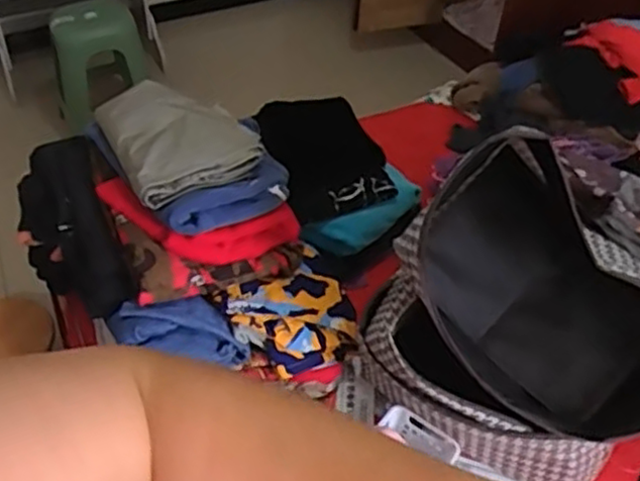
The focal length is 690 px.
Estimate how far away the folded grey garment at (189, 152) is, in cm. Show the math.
Endpoints: (139, 199), (259, 136)
True size ≈ 26.7 cm
Size in the image = sqrt((259 - 139)^2 + (199 - 136)^2) = 136 px
Depth = focal length * true size / size in the image = 690 * 26.7 / 136 = 135.5 cm
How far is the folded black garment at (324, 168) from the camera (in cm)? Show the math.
Endpoints: (295, 100), (344, 214)
True size ≈ 27.1 cm
Size in the image = sqrt((344 - 295)^2 + (214 - 100)^2) = 124 px
Depth = focal length * true size / size in the image = 690 * 27.1 / 124 = 150.8 cm
